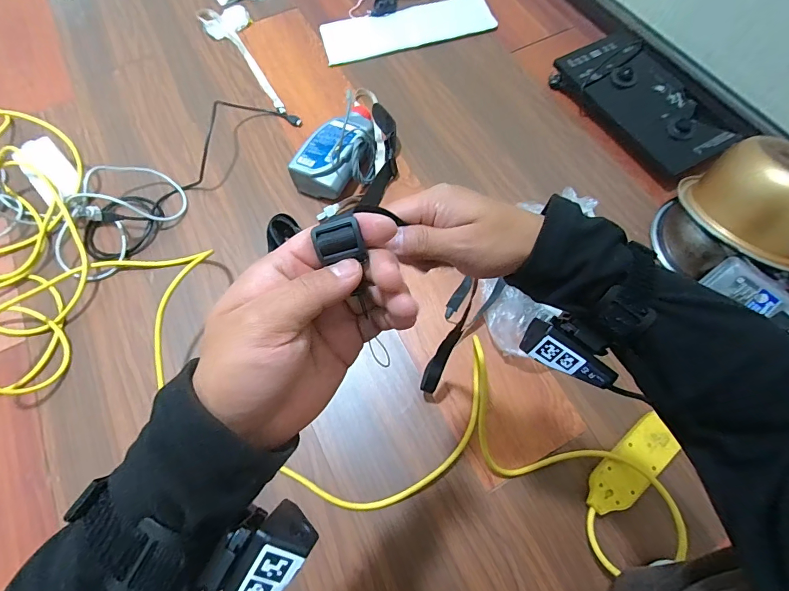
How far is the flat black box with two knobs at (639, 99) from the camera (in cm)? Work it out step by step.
Opposite edges: (571, 51), (710, 161)
True size ~ 38.1 cm
Apparent size = sqrt((710 - 571)**2 + (161 - 51)**2) = 177 px
Focal length ~ 400 px
Distance = focal length * true size / apparent size = 400 * 38.1 / 177 = 86.1 cm
